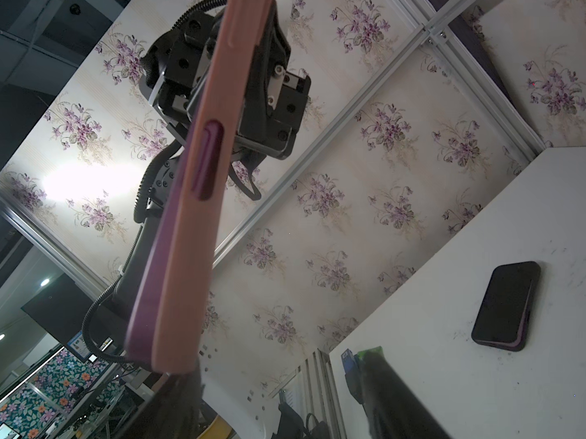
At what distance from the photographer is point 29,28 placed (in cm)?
184.8

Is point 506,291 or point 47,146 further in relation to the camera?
point 47,146

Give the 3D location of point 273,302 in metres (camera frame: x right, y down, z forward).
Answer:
(-0.056, 0.217, 0.789)

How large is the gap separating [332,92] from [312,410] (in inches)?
27.76

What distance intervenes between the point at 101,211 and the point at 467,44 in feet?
3.234

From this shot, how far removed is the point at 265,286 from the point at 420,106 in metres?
0.596

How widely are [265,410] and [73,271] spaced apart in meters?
0.605

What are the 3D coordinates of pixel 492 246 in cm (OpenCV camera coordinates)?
(40.2, 5.0, 59.3)

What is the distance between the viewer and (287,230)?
75.4 cm

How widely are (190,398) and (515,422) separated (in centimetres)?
46.1

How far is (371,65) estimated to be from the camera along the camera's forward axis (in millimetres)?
680

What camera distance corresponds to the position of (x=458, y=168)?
74.1 centimetres

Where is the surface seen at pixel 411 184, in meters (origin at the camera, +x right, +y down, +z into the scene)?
(0.307, -0.087, 0.746)

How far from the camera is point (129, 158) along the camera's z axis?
684 millimetres

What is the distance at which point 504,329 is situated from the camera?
1.461 ft

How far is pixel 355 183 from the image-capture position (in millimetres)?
740

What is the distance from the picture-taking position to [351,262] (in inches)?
30.61

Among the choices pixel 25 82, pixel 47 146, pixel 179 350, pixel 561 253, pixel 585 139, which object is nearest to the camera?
pixel 179 350

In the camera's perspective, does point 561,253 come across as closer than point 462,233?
Yes

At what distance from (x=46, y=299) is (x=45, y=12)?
7.439 ft

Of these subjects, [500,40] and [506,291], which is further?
[500,40]

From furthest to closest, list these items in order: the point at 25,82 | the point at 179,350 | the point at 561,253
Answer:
the point at 25,82, the point at 561,253, the point at 179,350

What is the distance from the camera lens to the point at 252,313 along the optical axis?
2.599 ft
